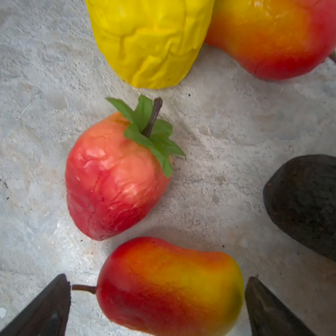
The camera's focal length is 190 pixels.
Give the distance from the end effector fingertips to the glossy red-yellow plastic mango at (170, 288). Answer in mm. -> approximately 4 mm
